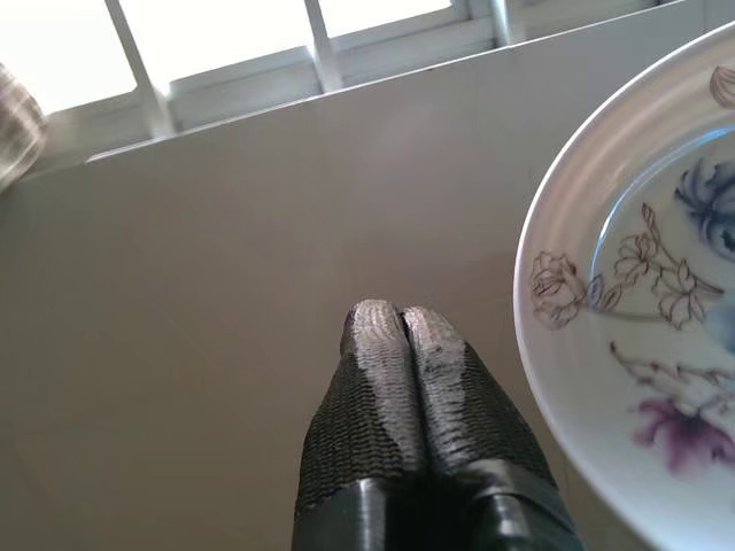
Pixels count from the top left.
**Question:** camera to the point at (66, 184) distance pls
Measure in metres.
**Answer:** 0.366 metres

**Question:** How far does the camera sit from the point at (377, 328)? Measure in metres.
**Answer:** 0.078 metres

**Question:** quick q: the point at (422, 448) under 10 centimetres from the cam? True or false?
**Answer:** True

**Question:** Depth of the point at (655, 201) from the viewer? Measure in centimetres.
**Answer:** 19.1 centimetres

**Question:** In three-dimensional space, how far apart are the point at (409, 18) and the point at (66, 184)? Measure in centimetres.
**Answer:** 34.9 centimetres

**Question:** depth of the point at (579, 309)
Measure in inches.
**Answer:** 7.4 inches

